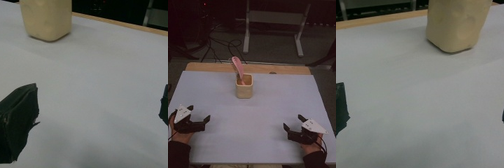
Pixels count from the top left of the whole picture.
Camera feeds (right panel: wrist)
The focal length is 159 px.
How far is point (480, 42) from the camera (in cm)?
33.9
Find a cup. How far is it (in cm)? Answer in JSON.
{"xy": [456, 21], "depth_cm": 24.8}
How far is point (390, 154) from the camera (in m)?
0.15
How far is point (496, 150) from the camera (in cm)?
16.3
